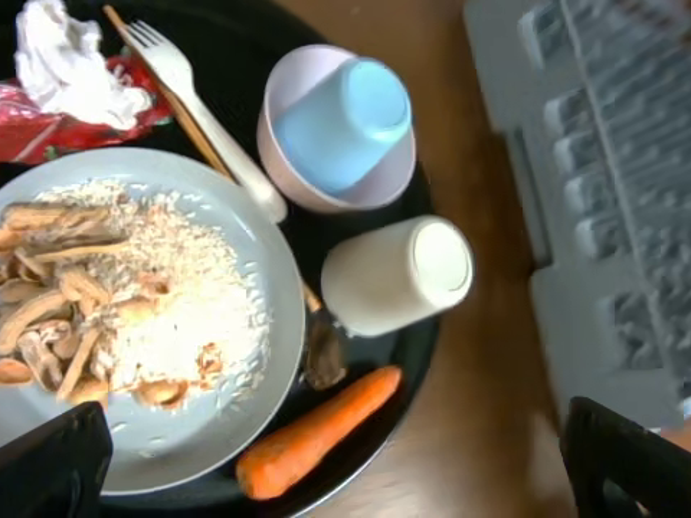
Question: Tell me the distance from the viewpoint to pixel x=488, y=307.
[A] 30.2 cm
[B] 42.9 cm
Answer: [B] 42.9 cm

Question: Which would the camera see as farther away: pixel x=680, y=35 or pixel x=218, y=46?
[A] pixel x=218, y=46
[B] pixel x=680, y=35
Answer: [B] pixel x=680, y=35

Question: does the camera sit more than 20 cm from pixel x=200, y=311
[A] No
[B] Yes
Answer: [B] Yes

